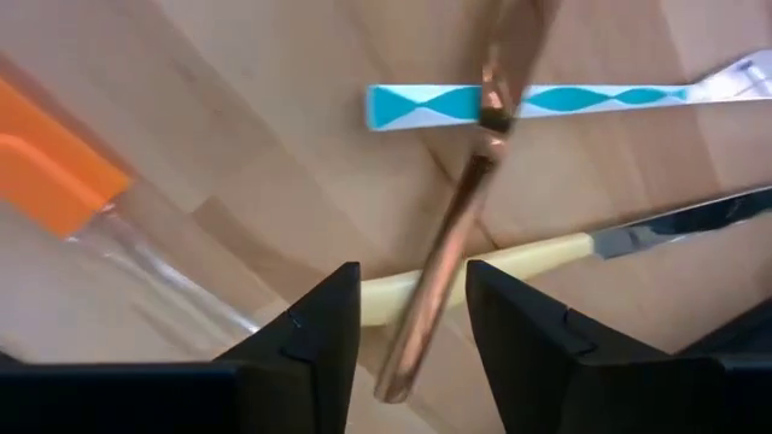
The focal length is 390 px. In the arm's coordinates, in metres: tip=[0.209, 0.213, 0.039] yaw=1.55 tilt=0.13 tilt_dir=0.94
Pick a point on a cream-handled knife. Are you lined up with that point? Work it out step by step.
Cream-handled knife: at (530, 261)
Going straight down, the gripper lands at: (399, 212)
Gap right in the image ≈ 0.053 m
Gap up in the image ≈ -0.023 m
Image right, in the arm's axes = (cos(yaw), sin(yaw)) = (cos(1.55), sin(1.55)) = (0.021, 1.000)
Image up, in the arm's axes = (-sin(yaw), cos(yaw)) = (-1.000, 0.021)
Move = gap right × image right + gap up × image up = 0.053 × (0.021, 1.000) + (-0.023) × (-1.000, 0.021) = (0.024, 0.053) m
Target = tip + move = (0.209, 0.213) + (0.024, 0.053) = (0.233, 0.266) m
Distance to move = √(0.024² + 0.053²) = 0.058 m
Lined up (within 0.02 m)? 0.058 ≥ 0.02, so no
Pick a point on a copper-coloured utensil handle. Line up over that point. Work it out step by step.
Copper-coloured utensil handle: at (452, 252)
Going straight down, the gripper lands at: (399, 212)
Gap right in the image ≈ 0.019 m
Gap up in the image ≈ -0.014 m
Image right, in the arm's axes = (cos(yaw), sin(yaw)) = (cos(1.55), sin(1.55)) = (0.021, 1.000)
Image up, in the arm's axes = (-sin(yaw), cos(yaw)) = (-1.000, 0.021)
Move = gap right × image right + gap up × image up = 0.019 × (0.021, 1.000) + (-0.014) × (-1.000, 0.021) = (0.014, 0.019) m
Target = tip + move = (0.209, 0.213) + (0.014, 0.019) = (0.223, 0.232) m
Distance to move = √(0.014² + 0.019²) = 0.024 m
Already lined up (within 0.02 m)? 0.024 ≥ 0.02, so no
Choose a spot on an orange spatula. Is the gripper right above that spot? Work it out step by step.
Orange spatula: at (54, 175)
Going straight down, the gripper lands at: (399, 212)
Gap right in the image ≈ -0.112 m
Gap up in the image ≈ 0.021 m
Image right, in the arm's axes = (cos(yaw), sin(yaw)) = (cos(1.55), sin(1.55)) = (0.021, 1.000)
Image up, in the arm's axes = (-sin(yaw), cos(yaw)) = (-1.000, 0.021)
Move = gap right × image right + gap up × image up = -0.112 × (0.021, 1.000) + 0.021 × (-1.000, 0.021) = (-0.023, -0.112) m
Target = tip + move = (0.209, 0.213) + (-0.023, -0.112) = (0.186, 0.101) m
Distance to move = √((-0.023)² + (-0.112)²) = 0.114 m
Lined up (within 0.02 m)? 0.114 ≥ 0.02, so no
